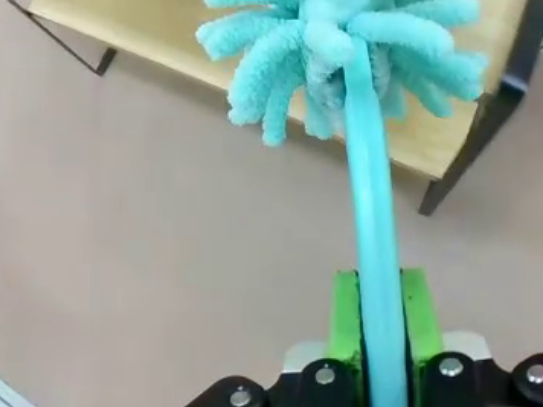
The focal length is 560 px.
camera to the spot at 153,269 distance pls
54.7 centimetres

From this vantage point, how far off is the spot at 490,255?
48.4 centimetres

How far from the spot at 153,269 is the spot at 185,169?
10.5 centimetres

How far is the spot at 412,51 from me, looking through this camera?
13.6 centimetres

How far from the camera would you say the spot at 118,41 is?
39.2 centimetres

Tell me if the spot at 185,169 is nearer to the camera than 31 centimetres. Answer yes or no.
no

